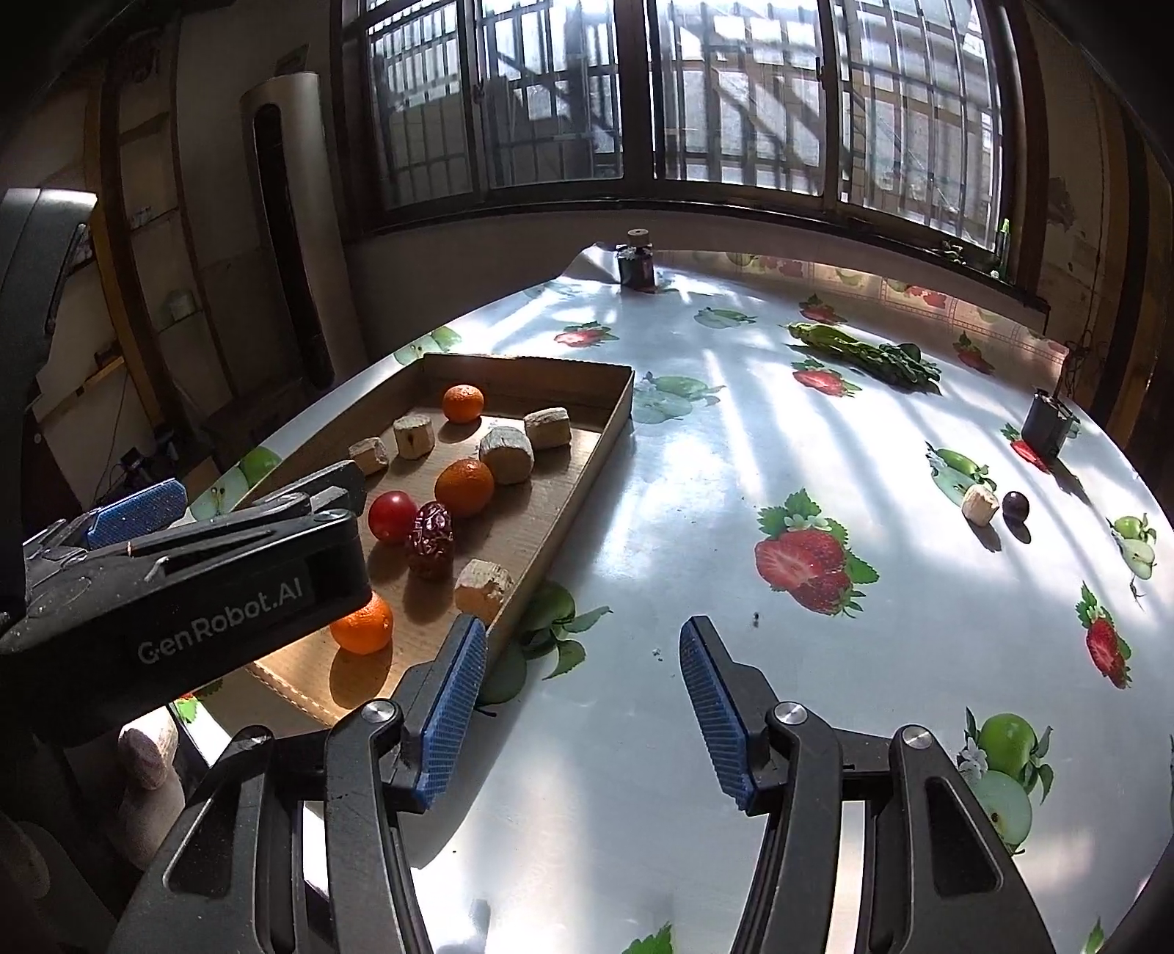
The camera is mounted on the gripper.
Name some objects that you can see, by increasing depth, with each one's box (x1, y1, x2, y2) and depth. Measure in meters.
orange fruit: [329, 591, 393, 655], 0.180 m
red date: [406, 501, 454, 581], 0.215 m
orange fruit: [434, 458, 495, 517], 0.245 m
cardboard box: [247, 354, 634, 726], 0.258 m
orange fruit: [442, 385, 485, 424], 0.335 m
green leafy vegetable: [787, 323, 940, 391], 0.383 m
dark glass jar: [616, 229, 656, 292], 0.632 m

